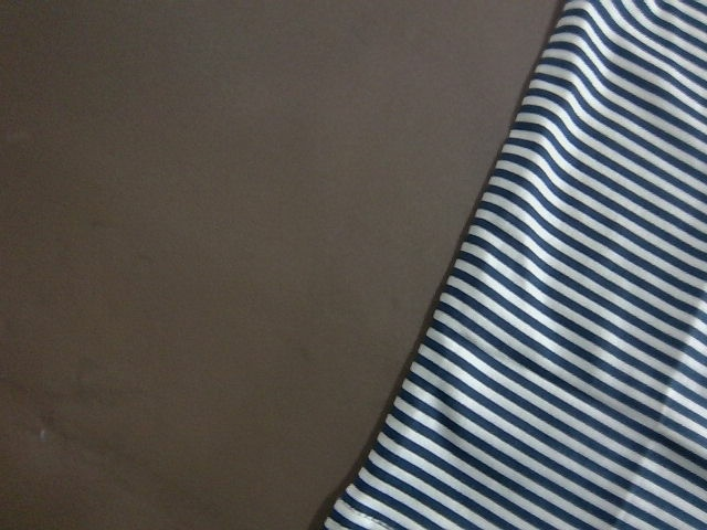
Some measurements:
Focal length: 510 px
> Tell me how far into the scene pixel <384, 367> sits, measured from the camera. [centimeters] No need to be exact. Tell me briefly.
17 cm.
> Pixel <180, 76> — depth? [centimeters] No need to be exact. Tell me briefly.
It's about 18 cm away.
> distance from camera to pixel <676, 138>? [centimeters] No need to be exact. Tell me briefly.
Roughly 18 cm from the viewpoint.
> Estimate how far pixel <676, 138> lies from pixel <358, 453> in the physical scene. [centimeters] No need to be exact. Tell me briefly.
approx 15 cm
